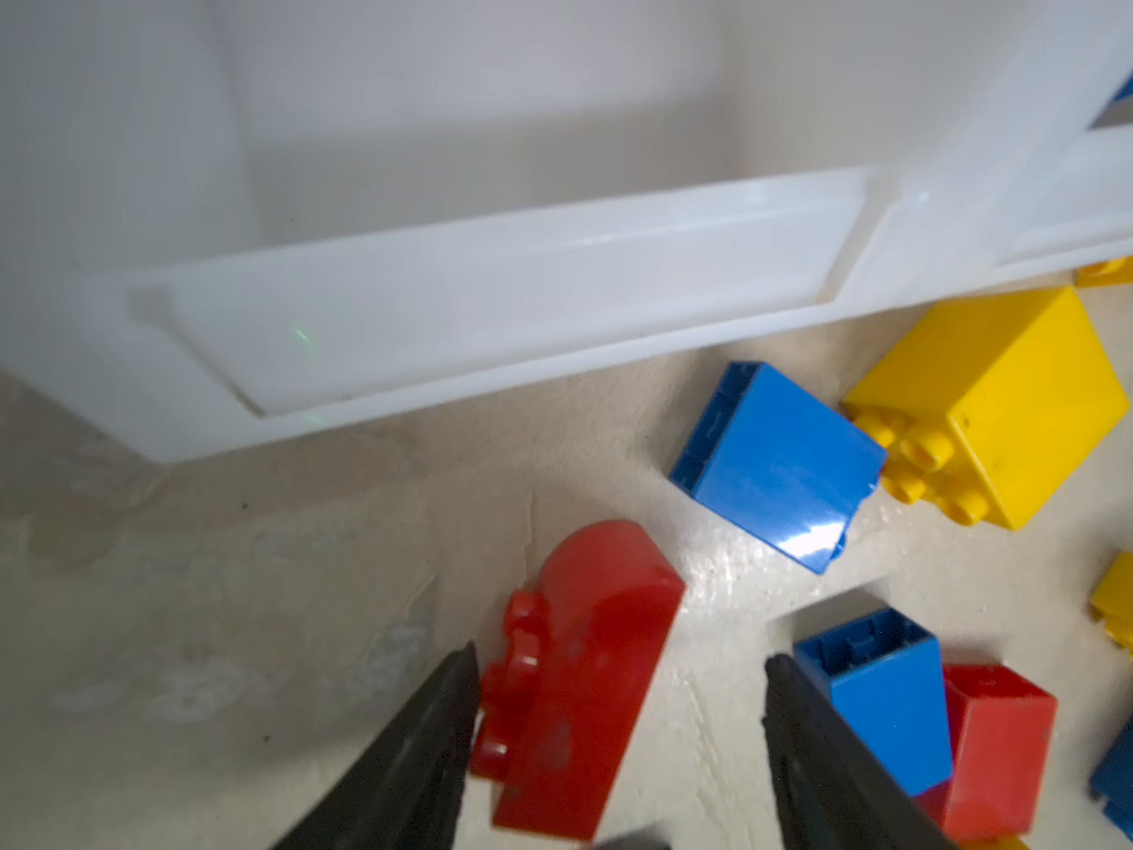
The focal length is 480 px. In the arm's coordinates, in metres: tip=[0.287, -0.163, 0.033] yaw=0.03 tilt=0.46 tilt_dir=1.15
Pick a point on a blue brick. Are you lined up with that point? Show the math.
Blue brick: at (776, 465)
Going straight down, the gripper lands at: (620, 687)
Offset right in the image ≈ 0.036 m
Offset up in the image ≈ 0.039 m
Image right, in the arm's axes = (cos(yaw), sin(yaw)) = (cos(0.03), sin(0.03)) = (1.000, 0.030)
Image up, in the arm's axes = (-sin(yaw), cos(yaw)) = (-0.030, 1.000)
Move = offset right * image right + offset up * image up = 0.036 * (1.000, 0.030) + 0.039 * (-0.030, 1.000) = (0.035, 0.040) m
Target = tip + move = (0.287, -0.163) + (0.035, 0.040) = (0.322, -0.123) m
Distance to move = sqrt(0.035^2 + 0.040^2) = 0.053 m
Lined up (within 0.02 m)? 0.053 >= 0.02, so no
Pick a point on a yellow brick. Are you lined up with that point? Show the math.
Yellow brick: at (993, 397)
Going straight down, the gripper lands at: (620, 687)
Offset right in the image ≈ 0.075 m
Offset up in the image ≈ 0.053 m
Image right, in the arm's axes = (cos(yaw), sin(yaw)) = (cos(0.03), sin(0.03)) = (1.000, 0.030)
Image up, in the arm's axes = (-sin(yaw), cos(yaw)) = (-0.030, 1.000)
Move = offset right * image right + offset up * image up = 0.075 * (1.000, 0.030) + 0.053 * (-0.030, 1.000) = (0.073, 0.055) m
Target = tip + move = (0.287, -0.163) + (0.073, 0.055) = (0.360, -0.108) m
Distance to move = sqrt(0.073^2 + 0.055^2) = 0.091 m
Lined up (within 0.02 m)? 0.091 >= 0.02, so no
